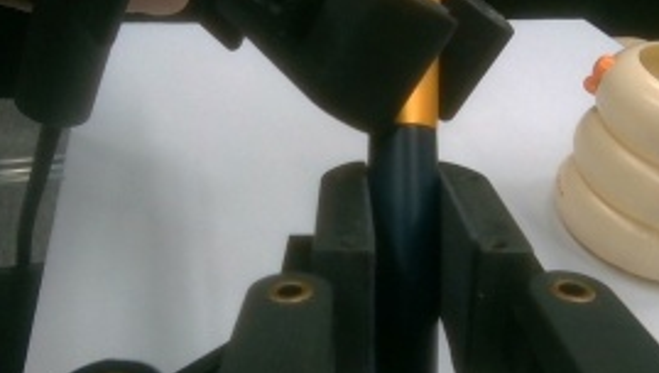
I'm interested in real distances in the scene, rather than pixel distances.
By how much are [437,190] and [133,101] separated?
12.34 inches

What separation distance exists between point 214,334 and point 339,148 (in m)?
0.151

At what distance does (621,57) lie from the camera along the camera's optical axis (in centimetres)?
25.7

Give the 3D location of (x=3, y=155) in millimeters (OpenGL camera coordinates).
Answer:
(-794, 76, -1323)

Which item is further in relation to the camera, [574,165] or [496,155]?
[496,155]

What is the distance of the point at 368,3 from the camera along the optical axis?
0.078 metres

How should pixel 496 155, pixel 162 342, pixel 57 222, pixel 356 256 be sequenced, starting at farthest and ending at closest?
pixel 496 155 > pixel 57 222 > pixel 162 342 > pixel 356 256

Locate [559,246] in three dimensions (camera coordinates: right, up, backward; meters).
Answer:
(0.127, -0.033, -0.289)

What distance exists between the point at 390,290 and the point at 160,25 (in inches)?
16.49

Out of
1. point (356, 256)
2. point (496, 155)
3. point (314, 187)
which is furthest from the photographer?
point (496, 155)

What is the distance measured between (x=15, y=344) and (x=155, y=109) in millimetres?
165

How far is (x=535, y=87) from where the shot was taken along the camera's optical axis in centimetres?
42.8

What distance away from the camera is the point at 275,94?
384mm

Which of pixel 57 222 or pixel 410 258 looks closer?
pixel 410 258

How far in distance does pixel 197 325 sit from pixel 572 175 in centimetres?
20.8

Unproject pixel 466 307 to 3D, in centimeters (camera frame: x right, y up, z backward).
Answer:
(2.0, -1.7, -7.6)

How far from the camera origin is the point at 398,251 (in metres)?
0.090

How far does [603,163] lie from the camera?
0.855 feet

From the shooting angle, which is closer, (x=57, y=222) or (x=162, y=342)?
(x=162, y=342)

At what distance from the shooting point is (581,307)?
0.207 ft

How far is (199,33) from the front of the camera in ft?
1.463

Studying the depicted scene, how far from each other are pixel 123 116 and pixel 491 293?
1.047 feet

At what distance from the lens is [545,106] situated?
404mm
